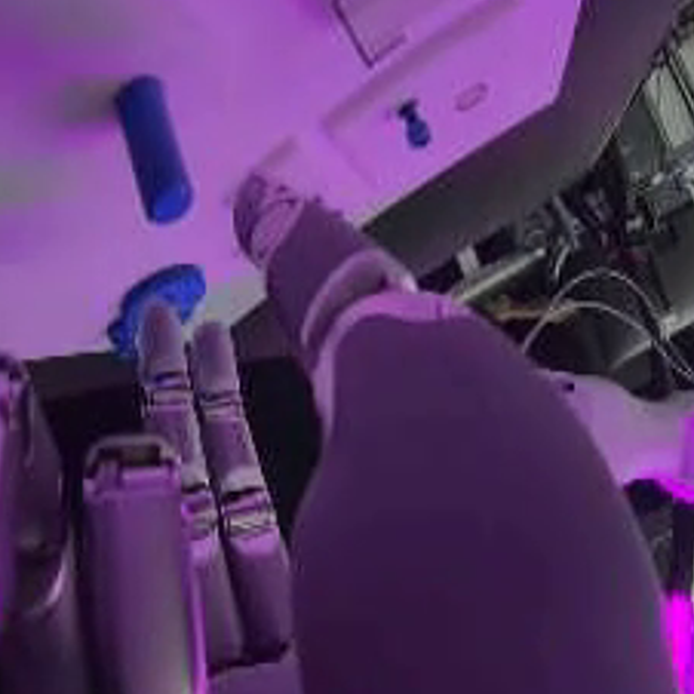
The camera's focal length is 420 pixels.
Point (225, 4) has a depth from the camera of 12cm.
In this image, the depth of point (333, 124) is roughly 21cm.
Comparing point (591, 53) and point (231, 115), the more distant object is point (591, 53).
